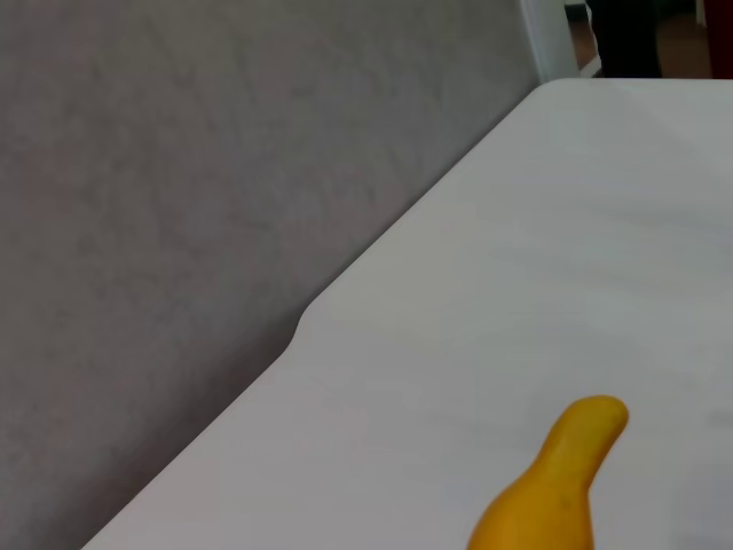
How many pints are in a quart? Two pints
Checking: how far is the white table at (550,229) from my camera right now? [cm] 54.4cm.
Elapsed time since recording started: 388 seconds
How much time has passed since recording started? 388 seconds have passed since recording started.
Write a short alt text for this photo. A smooth yellow-orange object with a rounded tip in front of a white tabletop beside a grey wall.
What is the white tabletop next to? The white tabletop is next to a mottled grey wall.
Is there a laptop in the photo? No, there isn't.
